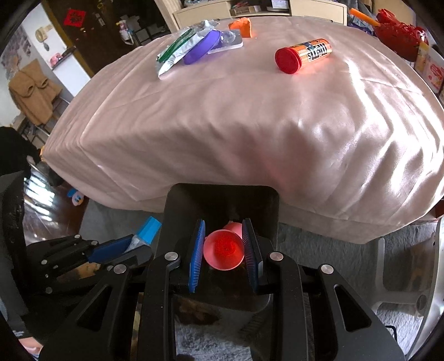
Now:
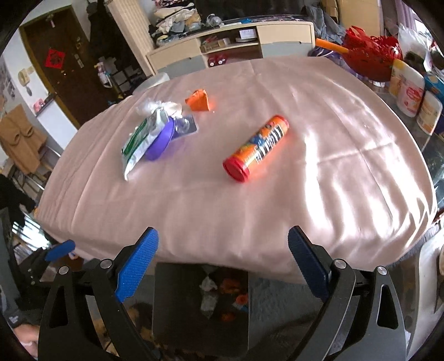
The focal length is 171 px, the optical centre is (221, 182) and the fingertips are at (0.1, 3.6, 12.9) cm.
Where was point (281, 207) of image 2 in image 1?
[335, 93]
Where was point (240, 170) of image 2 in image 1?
[295, 55]
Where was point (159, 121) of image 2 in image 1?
[208, 25]
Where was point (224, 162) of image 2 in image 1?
[278, 51]
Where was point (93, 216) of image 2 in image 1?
[111, 117]
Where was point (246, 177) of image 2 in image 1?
[298, 68]
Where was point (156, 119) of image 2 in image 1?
[204, 24]
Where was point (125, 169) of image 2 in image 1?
[160, 69]
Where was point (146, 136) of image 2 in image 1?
[192, 36]
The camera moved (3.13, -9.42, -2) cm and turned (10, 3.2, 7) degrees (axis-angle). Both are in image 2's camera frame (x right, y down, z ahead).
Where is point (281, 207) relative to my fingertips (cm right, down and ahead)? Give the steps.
In image 1: (335, 93)
Lens distortion: too large to triangulate
Estimated depth: about 15.3 cm
Right of the camera: about 5.7 cm
Down from the camera: about 2.3 cm
Offset = (right, down, depth) - fingertips = (5.7, 2.3, 15.3) - (0.1, 3.6, 12.9) = (5.6, -1.3, 2.4) cm
If I closed now, would that point be between the fingertips? no
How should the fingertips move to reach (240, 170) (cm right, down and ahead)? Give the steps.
In image 1: (295, 55)
Lens distortion: too large to triangulate
Estimated depth: about 16.6 cm
Right of the camera = (x - centre x) * depth / focal length = (240 - 221) * 16.6 / 171 = 1.8 cm
Down from the camera = (y - centre y) * depth / focal length = (170 - 182) * 16.6 / 171 = -1.2 cm
Offset = (right, down, depth) - fingertips = (1.8, -1.2, 16.6) - (0.1, 3.6, 12.9) = (1.7, -4.8, 3.7) cm
If I closed now, would that point be between the fingertips? no
